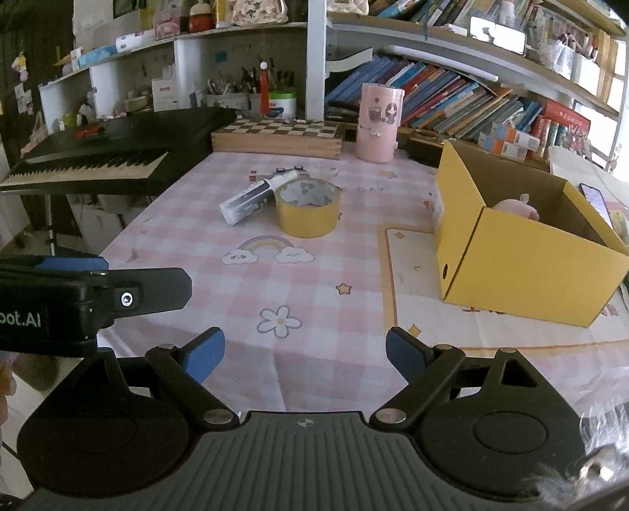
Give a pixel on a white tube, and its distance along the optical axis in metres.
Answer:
(256, 195), 0.379 metres

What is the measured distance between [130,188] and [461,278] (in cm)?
60.4

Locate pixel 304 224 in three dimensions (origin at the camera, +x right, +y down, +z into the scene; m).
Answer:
(0.001, -0.045, 0.359)

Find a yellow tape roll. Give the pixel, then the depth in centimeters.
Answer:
[308, 213], 35.0 centimeters

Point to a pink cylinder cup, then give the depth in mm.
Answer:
[378,122], 529 mm

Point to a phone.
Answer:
(594, 197)

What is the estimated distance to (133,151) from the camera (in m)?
0.599

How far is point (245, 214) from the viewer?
382mm

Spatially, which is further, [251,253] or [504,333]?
[251,253]

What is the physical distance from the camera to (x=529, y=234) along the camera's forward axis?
0.210 m

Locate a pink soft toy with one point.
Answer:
[515, 208]

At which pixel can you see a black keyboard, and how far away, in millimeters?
(110, 153), 617 millimeters

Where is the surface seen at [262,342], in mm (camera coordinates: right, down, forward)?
(-37, 71, 253)

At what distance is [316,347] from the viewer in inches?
9.89

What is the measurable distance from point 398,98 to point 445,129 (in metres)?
0.288

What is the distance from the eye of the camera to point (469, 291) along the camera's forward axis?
0.892 feet

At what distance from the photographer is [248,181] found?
49.8 cm

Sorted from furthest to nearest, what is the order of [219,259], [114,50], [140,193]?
1. [114,50]
2. [140,193]
3. [219,259]

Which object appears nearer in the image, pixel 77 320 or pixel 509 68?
pixel 77 320

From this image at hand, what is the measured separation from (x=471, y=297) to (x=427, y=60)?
648 millimetres

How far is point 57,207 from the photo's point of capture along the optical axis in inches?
48.79

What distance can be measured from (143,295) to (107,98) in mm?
1174

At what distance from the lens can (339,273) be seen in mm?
324
